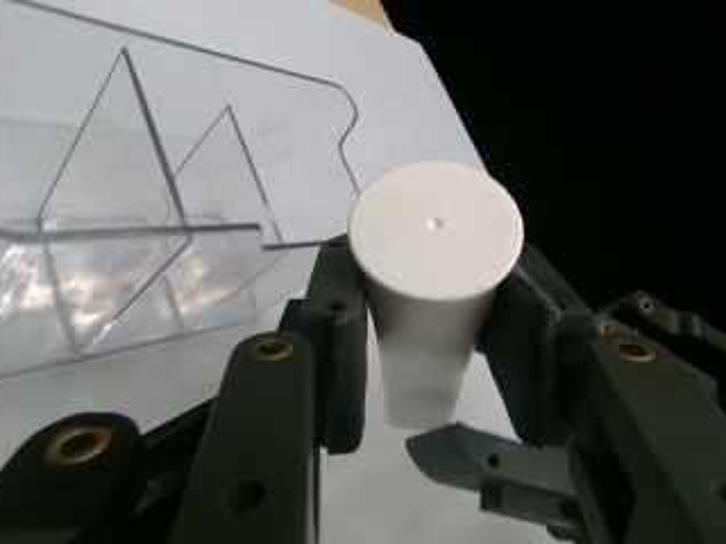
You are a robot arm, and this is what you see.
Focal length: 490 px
(1) Give me the range from the camera to the flat round cap @ column 434, row 227. Measure in inches.
Solution: 3.7 in.
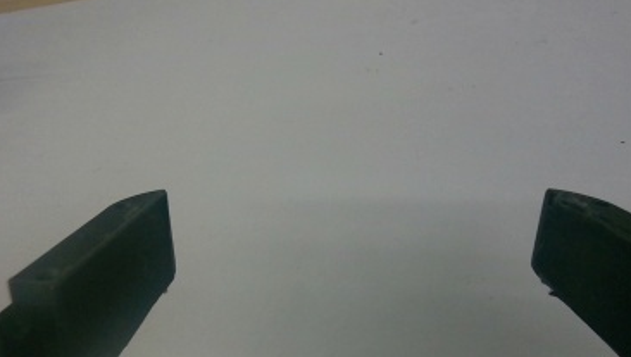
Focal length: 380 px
(2) Give me the range from the camera to the spot at pixel column 281, row 261. Measure in inches.
Solution: 6.9 in.
